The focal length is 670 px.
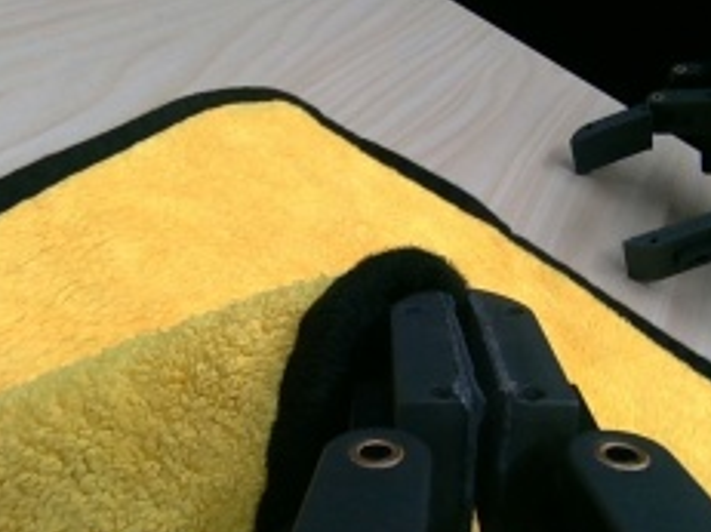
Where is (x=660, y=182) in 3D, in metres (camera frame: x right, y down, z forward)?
(0.169, -0.046, 0.361)

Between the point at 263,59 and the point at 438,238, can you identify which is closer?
the point at 438,238

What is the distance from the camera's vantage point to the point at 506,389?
0.079m

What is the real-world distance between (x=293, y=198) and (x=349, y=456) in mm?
182

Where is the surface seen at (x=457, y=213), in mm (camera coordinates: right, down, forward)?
(42, -21, 273)

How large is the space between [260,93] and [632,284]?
0.178 m

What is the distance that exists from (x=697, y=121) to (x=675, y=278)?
0.079 metres

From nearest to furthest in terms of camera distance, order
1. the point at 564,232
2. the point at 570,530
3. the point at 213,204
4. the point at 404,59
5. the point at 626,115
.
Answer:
the point at 570,530 < the point at 213,204 < the point at 564,232 < the point at 626,115 < the point at 404,59

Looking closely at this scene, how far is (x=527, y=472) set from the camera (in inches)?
3.03

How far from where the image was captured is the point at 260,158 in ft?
0.837

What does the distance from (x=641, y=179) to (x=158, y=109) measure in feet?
0.823

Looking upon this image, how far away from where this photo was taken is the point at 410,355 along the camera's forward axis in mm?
90

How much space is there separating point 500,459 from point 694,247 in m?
0.224

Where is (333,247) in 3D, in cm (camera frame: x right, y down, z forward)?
(-0.7, -0.6, 23.2)

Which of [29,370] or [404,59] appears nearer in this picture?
[29,370]

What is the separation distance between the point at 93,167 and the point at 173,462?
0.133m

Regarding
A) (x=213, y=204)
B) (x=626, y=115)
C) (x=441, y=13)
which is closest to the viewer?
(x=213, y=204)

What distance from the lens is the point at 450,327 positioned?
99 millimetres

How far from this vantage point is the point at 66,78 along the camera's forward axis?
255 millimetres

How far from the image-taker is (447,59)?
14.99 inches

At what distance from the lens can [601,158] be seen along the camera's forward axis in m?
0.333

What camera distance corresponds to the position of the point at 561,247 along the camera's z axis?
288 mm

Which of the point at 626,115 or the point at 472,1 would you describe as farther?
the point at 472,1
